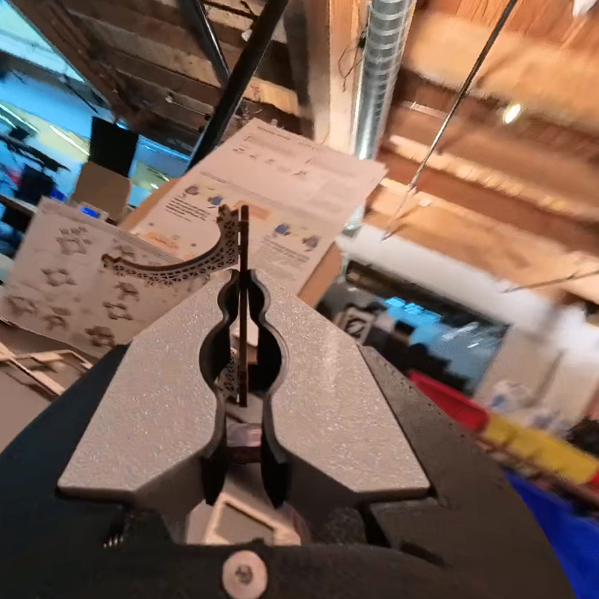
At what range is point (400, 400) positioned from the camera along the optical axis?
0.083 metres

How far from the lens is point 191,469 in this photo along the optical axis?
0.066 metres

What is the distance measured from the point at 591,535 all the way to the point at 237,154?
705 millimetres

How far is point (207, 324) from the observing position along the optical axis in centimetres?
9.9

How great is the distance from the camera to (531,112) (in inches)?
155.94

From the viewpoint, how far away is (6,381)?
0.993ft

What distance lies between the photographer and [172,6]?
14.418ft

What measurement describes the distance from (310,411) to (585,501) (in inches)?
84.60

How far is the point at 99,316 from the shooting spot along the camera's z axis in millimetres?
458

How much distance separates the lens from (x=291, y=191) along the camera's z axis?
0.651 meters

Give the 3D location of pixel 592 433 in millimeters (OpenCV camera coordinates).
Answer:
(1382, 654, 2113)

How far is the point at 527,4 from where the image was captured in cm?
293.7

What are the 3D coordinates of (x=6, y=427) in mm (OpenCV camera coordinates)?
(-213, 92, 248)

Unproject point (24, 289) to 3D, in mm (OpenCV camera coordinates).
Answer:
(-323, -12, 407)
